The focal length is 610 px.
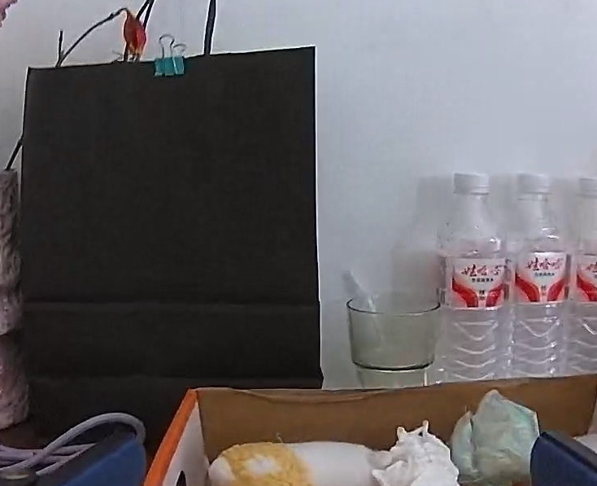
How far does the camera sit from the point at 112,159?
47.9cm

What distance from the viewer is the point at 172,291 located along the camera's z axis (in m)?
0.483

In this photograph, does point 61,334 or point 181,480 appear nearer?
point 181,480

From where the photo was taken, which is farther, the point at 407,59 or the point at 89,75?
the point at 407,59

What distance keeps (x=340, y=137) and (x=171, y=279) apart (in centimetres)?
21.4

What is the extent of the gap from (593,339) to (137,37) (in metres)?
0.515

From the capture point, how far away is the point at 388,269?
0.592m

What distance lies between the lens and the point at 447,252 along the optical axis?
1.803 feet

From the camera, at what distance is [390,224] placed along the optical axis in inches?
23.11

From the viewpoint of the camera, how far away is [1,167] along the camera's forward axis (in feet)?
1.895

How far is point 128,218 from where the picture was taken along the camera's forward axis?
481 mm

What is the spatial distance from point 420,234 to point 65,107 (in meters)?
0.350

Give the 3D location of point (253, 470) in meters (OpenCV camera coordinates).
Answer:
(-0.028, 0.135, 0.345)

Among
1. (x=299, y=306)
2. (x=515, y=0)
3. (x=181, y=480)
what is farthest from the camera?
(x=515, y=0)

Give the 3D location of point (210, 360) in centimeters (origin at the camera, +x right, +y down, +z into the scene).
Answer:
(-7.3, 9.5, 48.6)

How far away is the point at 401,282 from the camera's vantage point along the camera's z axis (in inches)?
23.35

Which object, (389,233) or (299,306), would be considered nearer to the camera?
(299,306)

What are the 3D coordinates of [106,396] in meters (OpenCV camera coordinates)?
(-0.165, 0.127, 0.488)

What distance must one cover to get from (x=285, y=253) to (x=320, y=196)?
126 millimetres

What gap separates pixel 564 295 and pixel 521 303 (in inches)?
1.88

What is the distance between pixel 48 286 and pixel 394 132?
1.140 ft

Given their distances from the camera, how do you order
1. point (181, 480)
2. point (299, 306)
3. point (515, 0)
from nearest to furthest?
point (181, 480) → point (299, 306) → point (515, 0)

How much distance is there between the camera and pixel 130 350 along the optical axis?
488 mm
